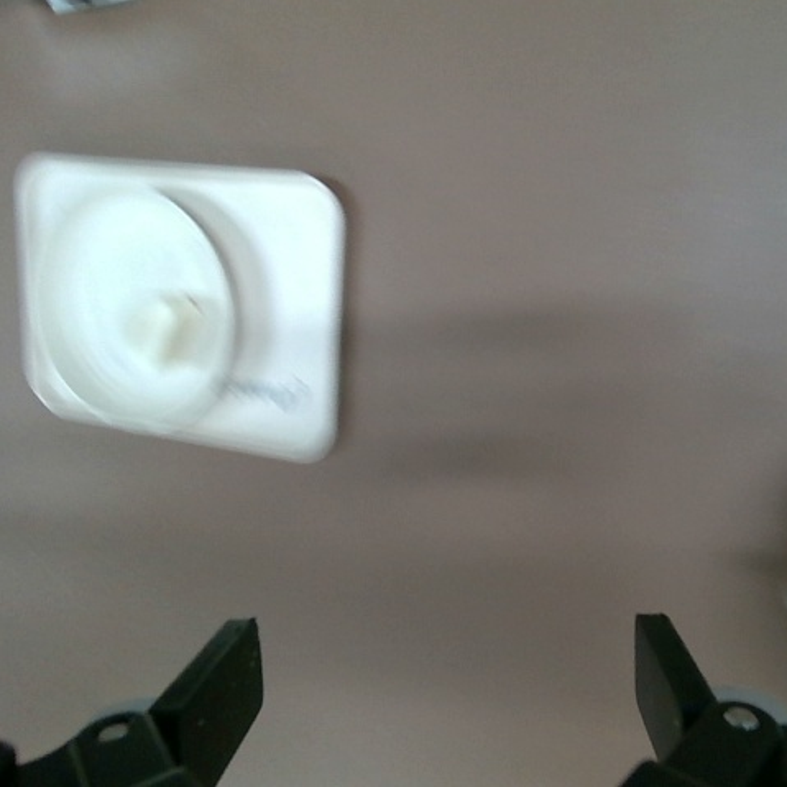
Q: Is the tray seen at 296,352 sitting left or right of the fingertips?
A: Left
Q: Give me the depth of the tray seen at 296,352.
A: 506 millimeters
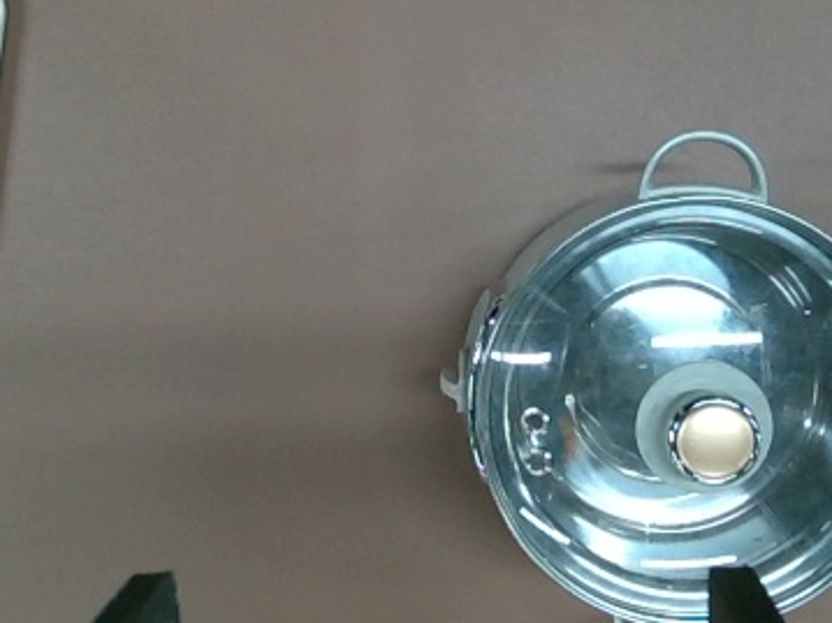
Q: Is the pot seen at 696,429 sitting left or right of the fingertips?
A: Right
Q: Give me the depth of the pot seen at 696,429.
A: 442 millimeters
